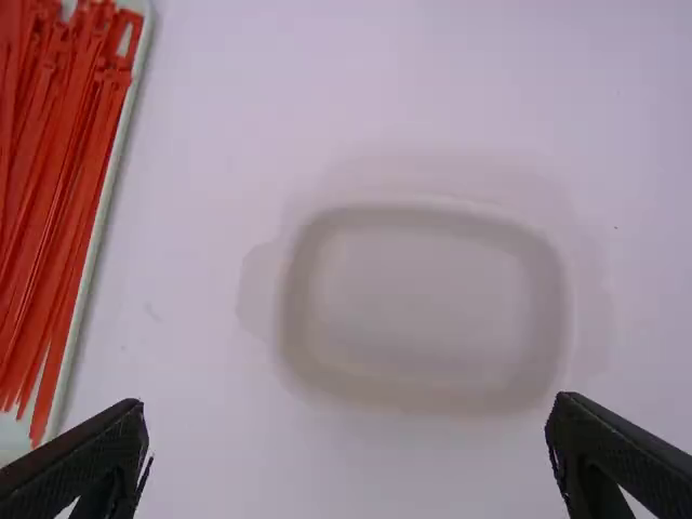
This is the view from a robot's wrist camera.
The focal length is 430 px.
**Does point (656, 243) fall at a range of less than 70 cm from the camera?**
yes

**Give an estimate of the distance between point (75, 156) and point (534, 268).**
35.1 cm

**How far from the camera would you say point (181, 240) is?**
32.0 cm

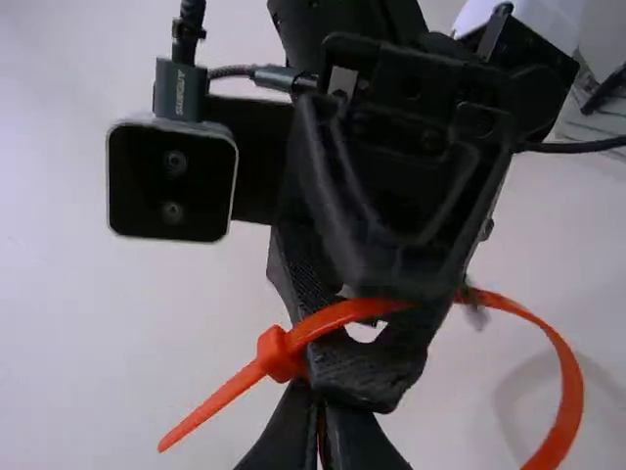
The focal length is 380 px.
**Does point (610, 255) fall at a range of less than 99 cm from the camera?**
yes

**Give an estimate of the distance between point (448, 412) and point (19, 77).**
96.1 cm

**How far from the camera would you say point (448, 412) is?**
56.3 cm

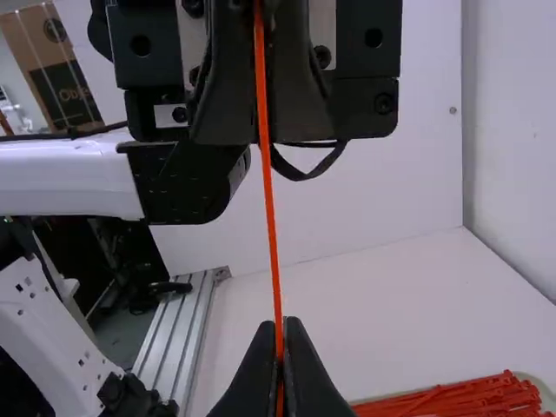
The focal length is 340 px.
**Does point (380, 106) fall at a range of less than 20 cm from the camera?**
yes

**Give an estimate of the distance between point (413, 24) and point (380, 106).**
69.6 cm

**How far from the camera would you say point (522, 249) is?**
70.2 cm

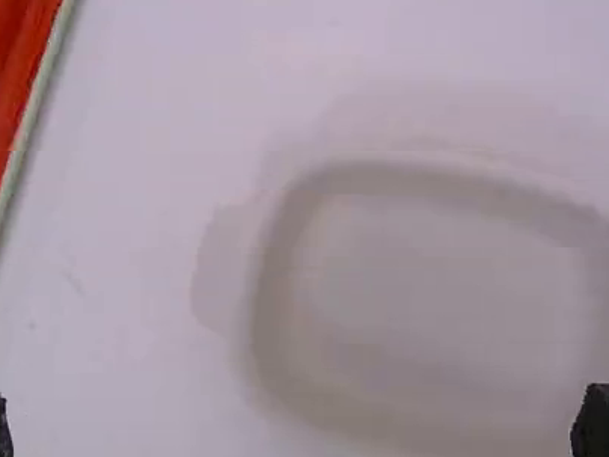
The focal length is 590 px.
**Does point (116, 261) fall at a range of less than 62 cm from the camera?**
yes

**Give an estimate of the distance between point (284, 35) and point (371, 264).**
13.9 cm

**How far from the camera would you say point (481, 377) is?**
30.9 cm

